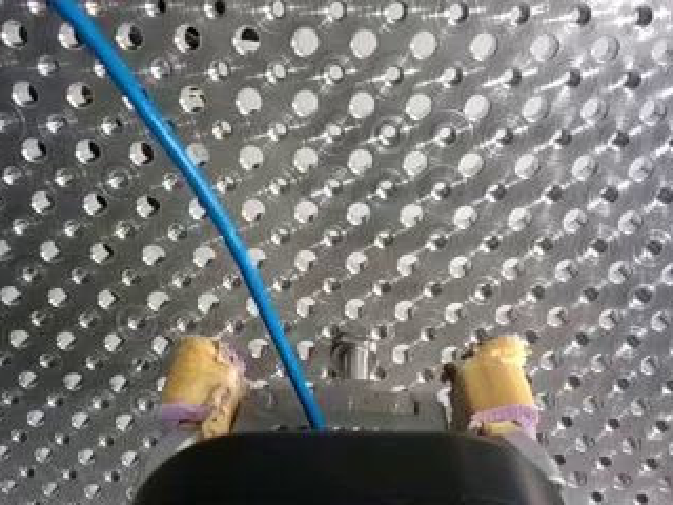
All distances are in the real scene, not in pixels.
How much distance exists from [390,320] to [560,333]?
0.068m

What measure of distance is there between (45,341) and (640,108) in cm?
24.6

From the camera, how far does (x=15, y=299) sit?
259 millimetres

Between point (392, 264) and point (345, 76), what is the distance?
0.236ft

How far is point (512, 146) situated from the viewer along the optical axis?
226 millimetres

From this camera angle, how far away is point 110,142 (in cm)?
23.3

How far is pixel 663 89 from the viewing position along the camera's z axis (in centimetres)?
21.7

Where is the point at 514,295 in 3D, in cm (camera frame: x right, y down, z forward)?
(7.0, 1.7, 24.7)

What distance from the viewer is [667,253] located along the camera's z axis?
23.8 cm

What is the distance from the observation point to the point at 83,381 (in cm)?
27.2

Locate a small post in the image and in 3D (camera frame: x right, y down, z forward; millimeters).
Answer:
(350,352), at (5, 40, 251)

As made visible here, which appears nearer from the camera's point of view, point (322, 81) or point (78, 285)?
point (322, 81)

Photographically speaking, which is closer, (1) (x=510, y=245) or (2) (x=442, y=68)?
(2) (x=442, y=68)

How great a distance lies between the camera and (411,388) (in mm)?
261

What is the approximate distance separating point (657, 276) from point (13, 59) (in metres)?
0.247

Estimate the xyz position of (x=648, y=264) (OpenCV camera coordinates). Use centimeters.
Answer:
(11.8, 0.4, 24.0)

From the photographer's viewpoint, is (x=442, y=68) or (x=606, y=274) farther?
(x=606, y=274)

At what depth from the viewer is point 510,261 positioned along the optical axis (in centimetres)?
24.2
